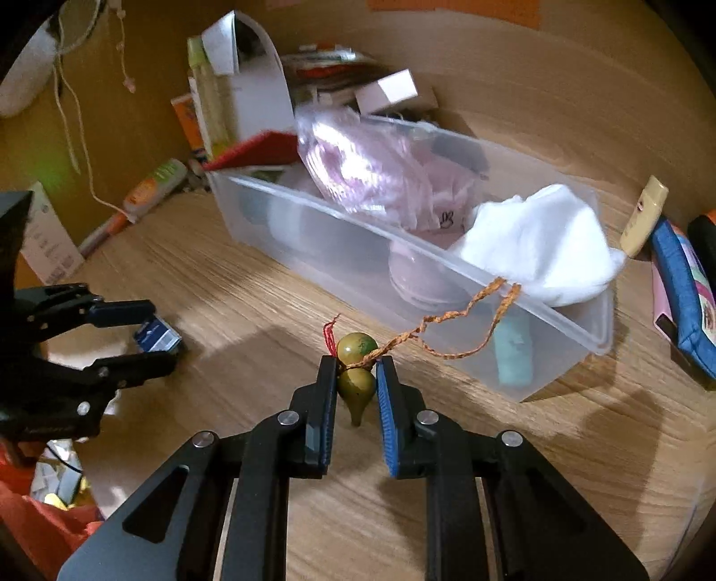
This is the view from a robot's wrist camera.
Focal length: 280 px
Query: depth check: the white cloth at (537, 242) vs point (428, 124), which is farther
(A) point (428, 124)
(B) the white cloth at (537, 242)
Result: (A) point (428, 124)
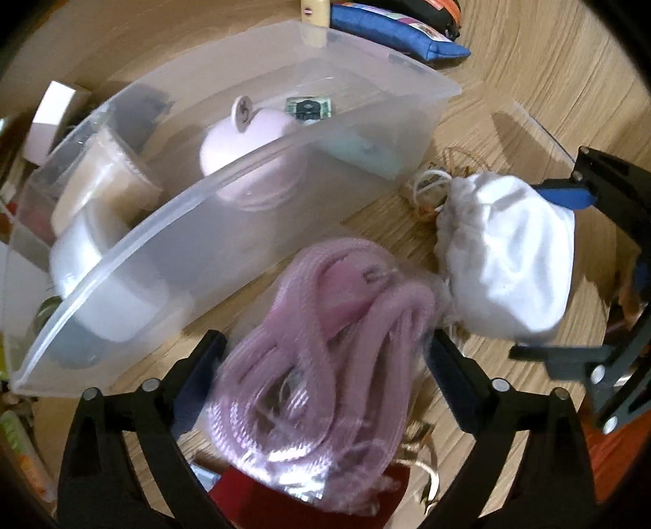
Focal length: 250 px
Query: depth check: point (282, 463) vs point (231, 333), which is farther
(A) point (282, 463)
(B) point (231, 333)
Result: (B) point (231, 333)
